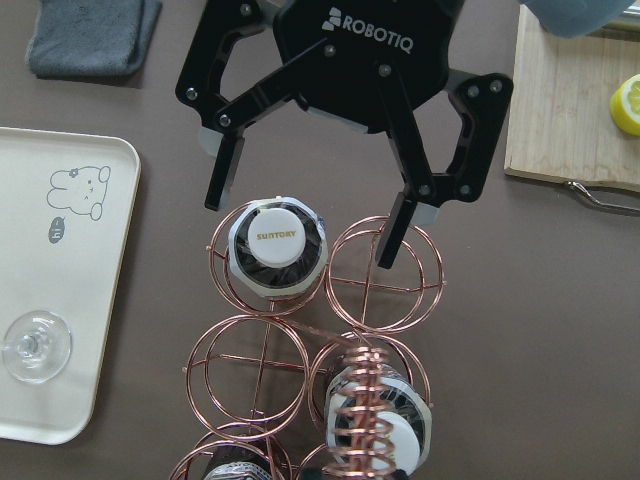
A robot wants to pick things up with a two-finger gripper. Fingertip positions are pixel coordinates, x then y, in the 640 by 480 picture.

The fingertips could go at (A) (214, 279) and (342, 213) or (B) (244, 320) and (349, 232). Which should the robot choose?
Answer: A

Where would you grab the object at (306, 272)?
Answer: [[222, 285], [337, 213]]

